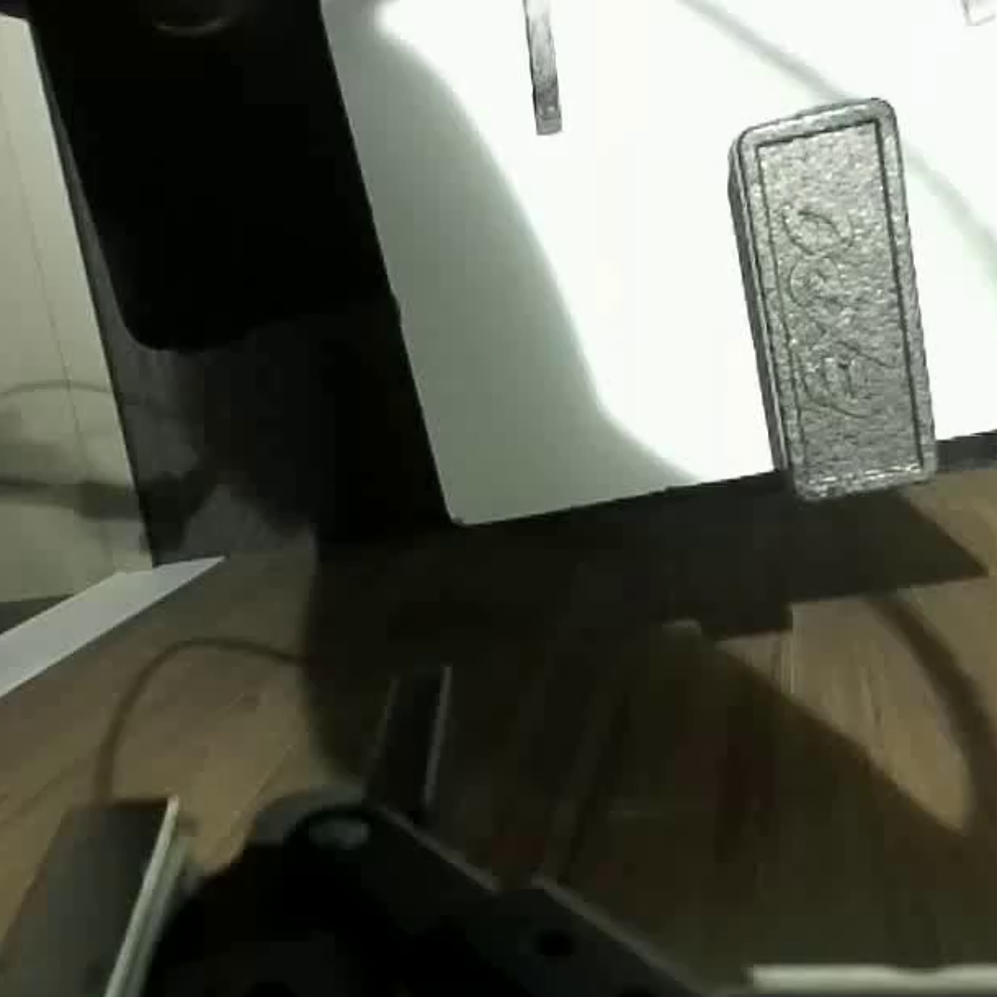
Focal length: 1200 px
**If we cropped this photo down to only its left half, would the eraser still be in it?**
no

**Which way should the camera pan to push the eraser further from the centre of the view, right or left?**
left

